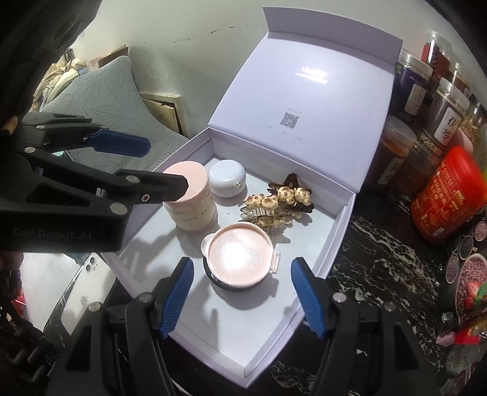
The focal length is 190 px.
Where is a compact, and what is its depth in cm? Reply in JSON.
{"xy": [239, 256], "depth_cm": 15.9}
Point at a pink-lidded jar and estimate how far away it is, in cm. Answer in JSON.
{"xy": [194, 213], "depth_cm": 18.5}
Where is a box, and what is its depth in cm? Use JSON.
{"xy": [274, 161], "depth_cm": 23.2}
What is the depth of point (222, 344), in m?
0.159
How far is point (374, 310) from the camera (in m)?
0.060
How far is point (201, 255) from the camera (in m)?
0.213
